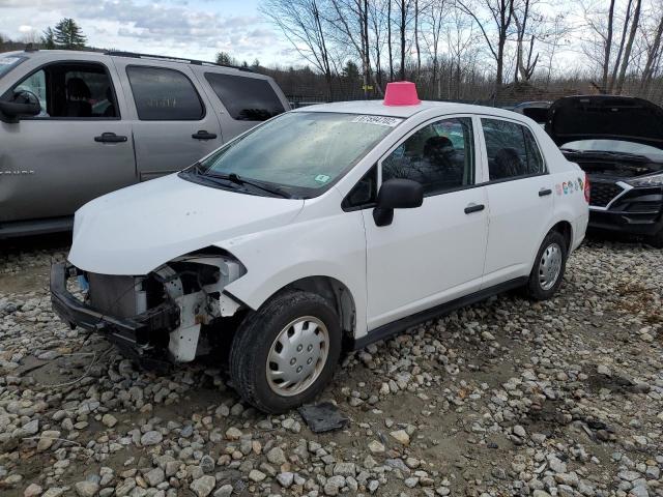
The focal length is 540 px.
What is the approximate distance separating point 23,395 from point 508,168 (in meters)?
3.71

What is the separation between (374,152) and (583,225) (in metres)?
2.90

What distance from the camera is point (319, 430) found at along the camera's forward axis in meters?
2.94

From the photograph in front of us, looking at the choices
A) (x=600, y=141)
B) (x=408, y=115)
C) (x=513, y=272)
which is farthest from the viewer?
(x=600, y=141)

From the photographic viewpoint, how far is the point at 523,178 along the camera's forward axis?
14.4 feet

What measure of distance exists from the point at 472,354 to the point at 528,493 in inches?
56.4

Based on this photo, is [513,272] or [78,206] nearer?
[513,272]

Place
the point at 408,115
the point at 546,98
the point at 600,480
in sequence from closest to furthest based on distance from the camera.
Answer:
the point at 600,480
the point at 408,115
the point at 546,98

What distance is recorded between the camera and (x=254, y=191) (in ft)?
10.6

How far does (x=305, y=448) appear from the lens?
2.80 m

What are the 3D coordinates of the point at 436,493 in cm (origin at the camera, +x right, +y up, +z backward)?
(50, -117, -259)

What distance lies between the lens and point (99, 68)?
221 inches

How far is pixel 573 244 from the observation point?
5.10 m

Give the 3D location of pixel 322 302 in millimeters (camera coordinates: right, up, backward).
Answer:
(-49, -300, -2988)

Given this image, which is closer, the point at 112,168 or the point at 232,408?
the point at 232,408

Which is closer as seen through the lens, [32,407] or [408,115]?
[32,407]

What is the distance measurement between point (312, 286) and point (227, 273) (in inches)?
24.6

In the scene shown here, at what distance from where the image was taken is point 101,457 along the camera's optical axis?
8.80ft

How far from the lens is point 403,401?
3334mm

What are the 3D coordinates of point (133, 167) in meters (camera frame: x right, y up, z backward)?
(-2.10, 0.86, -5.72)

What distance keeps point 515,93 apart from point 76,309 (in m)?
22.7

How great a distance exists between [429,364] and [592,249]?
4372 mm

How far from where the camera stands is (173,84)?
6.11 m
